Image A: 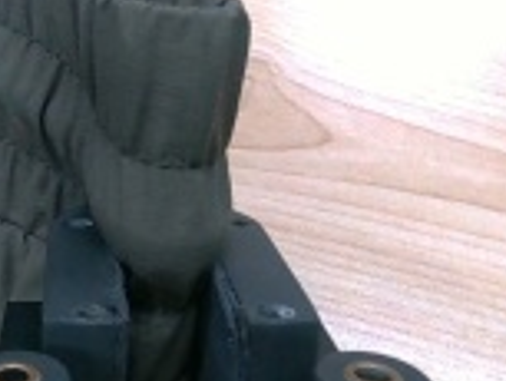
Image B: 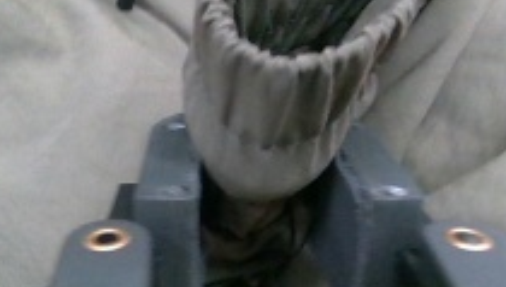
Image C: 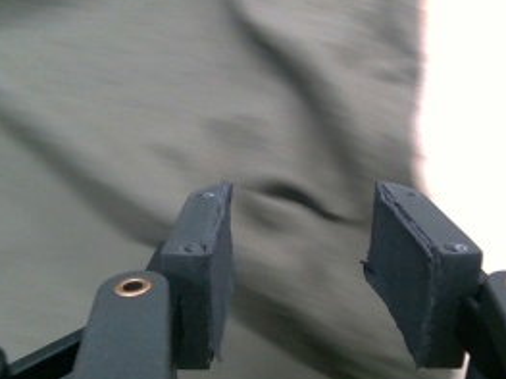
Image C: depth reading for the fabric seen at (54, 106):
19.4 cm
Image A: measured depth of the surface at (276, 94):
17.5 cm
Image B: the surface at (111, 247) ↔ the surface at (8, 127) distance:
10.7 cm
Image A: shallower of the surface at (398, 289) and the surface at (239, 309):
the surface at (239, 309)
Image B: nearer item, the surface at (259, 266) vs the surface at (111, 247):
the surface at (111, 247)
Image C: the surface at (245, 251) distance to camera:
15.1 cm
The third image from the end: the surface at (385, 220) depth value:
16.1 cm
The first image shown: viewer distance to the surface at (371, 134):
17.1 cm
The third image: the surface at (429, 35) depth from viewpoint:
21.8 cm
